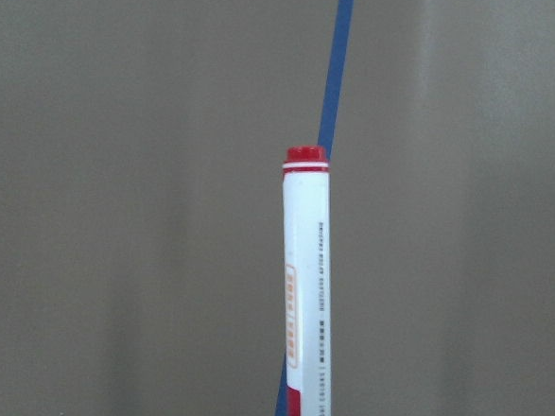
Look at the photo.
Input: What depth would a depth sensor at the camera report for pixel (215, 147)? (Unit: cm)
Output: 28.4
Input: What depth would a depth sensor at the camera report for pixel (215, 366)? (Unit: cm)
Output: 28.1
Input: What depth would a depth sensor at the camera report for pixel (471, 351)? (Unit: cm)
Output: 28.9
